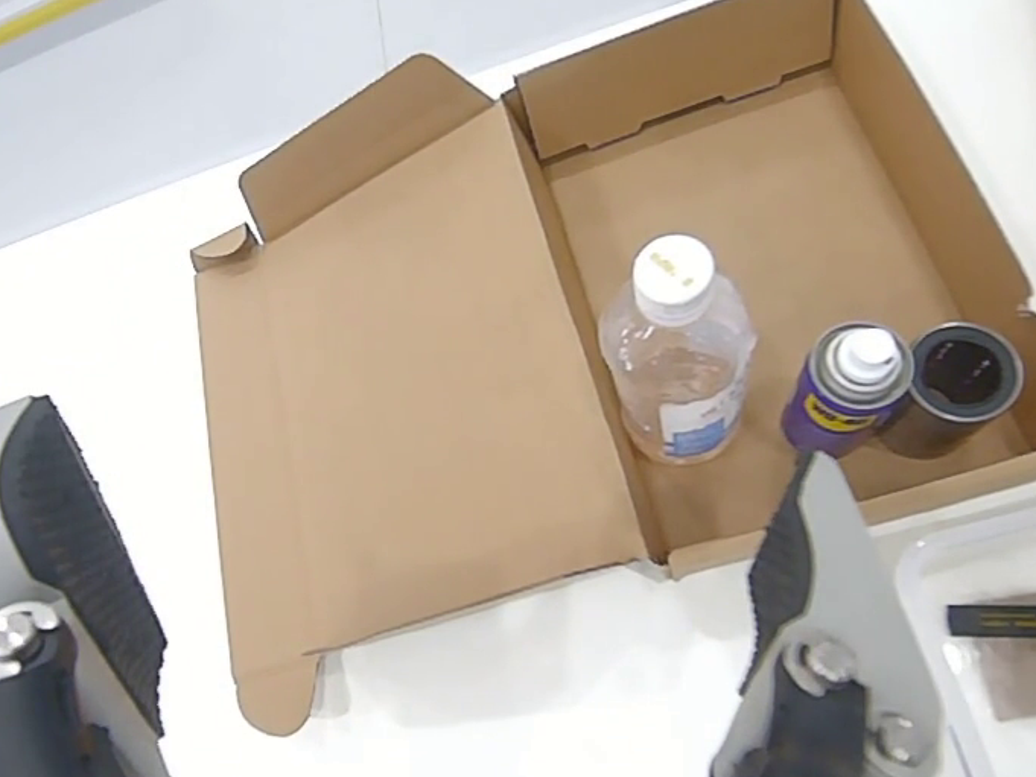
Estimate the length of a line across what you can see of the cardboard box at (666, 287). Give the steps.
True span ≈ 49.0 cm
Edges: (210, 443), (975, 183)
Span in pixels = √((975 - 210)² + (443 - 183)²) = 808 px
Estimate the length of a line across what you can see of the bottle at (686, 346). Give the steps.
True span ≈ 6.1 cm
Edges: (612, 370), (750, 326)
Span in pixels = √((750 - 612)² + (370 - 326)²) = 145 px
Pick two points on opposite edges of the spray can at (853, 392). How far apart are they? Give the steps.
True span ≈ 4.3 cm
Edges: (803, 371), (895, 411)
Span in pixels = √((895 - 803)² + (411 - 371)²) = 100 px
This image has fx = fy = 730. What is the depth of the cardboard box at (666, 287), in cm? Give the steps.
Depth = focal length · true span / span in pixels = 730 · 49.0 / 808 = 44.3 cm
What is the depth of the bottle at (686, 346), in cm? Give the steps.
Depth = focal length · true span / span in pixels = 730 · 6.1 / 145 = 30.7 cm
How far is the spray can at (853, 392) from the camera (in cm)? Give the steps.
Depth = focal length · true span / span in pixels = 730 · 4.3 / 100 = 31.4 cm
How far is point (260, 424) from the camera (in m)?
0.504
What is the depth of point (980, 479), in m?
0.334
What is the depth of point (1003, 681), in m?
0.357
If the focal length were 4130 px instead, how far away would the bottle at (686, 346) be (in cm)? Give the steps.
Depth = focal length · true span / span in pixels = 4130 · 6.1 / 145 = 173.7 cm
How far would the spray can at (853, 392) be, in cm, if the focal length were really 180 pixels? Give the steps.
Depth = focal length · true span / span in pixels = 180 · 4.3 / 100 = 7.7 cm
